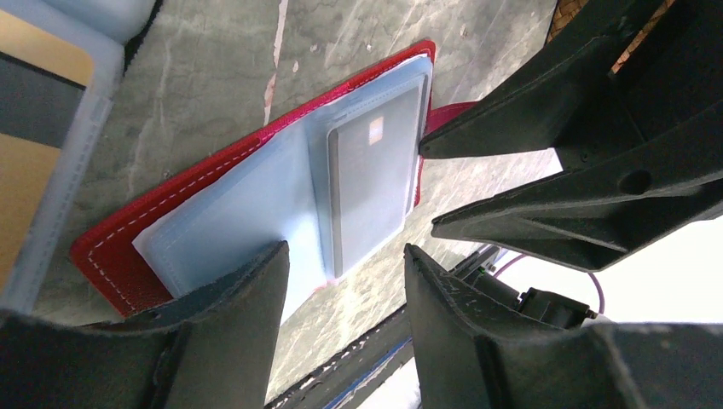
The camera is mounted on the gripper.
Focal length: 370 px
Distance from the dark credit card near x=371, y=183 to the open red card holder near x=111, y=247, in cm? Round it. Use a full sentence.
The Euclidean distance from the open red card holder near x=111, y=247 to the dark credit card near x=371, y=183 measures 10cm.
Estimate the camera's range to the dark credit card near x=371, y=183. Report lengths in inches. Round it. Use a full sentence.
The dark credit card near x=371, y=183 appears at a camera distance of 7in.
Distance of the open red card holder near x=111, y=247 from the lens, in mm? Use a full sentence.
The camera is separated from the open red card holder near x=111, y=247 by 97mm.
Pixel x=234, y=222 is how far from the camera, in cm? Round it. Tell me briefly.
Pixel x=234, y=222 sits 12cm from the camera.
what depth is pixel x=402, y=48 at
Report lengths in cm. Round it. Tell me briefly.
The camera sees pixel x=402, y=48 at a depth of 16cm.
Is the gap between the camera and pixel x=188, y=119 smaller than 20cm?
yes
